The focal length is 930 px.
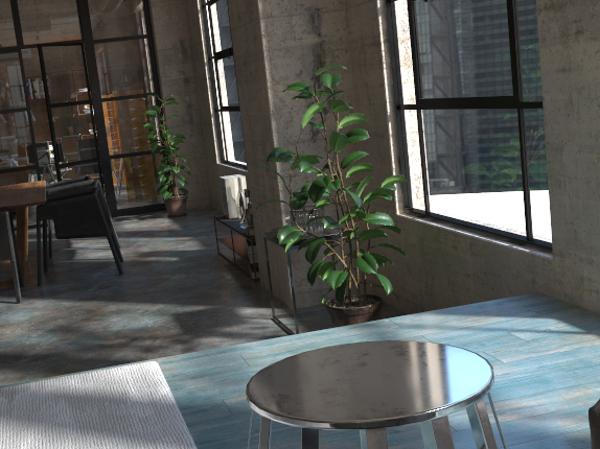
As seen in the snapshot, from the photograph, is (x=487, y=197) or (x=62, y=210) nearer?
(x=487, y=197)

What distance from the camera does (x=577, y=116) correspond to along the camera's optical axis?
3.64 m

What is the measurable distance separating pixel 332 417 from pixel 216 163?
9.99m

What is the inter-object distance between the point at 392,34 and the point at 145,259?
4.06 meters

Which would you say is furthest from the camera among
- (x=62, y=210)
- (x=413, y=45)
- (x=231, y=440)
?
(x=62, y=210)

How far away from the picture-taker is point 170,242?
9561 millimetres

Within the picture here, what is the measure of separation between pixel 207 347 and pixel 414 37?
2.14 metres

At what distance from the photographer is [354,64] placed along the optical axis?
19.7 feet

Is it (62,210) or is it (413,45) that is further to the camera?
(62,210)

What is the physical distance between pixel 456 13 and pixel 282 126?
65.4 inches

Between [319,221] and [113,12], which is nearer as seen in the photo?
[319,221]

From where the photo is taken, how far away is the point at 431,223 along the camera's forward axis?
5184 mm

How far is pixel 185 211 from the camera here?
11628 mm

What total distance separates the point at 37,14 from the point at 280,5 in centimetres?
677

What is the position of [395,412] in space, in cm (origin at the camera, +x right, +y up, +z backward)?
(15, -30, -150)

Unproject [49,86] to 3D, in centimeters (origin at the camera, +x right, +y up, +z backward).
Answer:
(-310, 172, -1137)

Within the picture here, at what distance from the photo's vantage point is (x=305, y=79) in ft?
19.7

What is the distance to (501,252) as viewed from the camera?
14.5ft

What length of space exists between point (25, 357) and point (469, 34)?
325 cm

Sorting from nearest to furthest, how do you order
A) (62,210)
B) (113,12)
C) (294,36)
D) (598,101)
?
(598,101) < (294,36) < (62,210) < (113,12)

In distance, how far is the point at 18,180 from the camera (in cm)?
1188

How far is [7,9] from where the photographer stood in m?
11.6

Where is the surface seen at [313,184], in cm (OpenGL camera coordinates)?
(7, 21, -484)
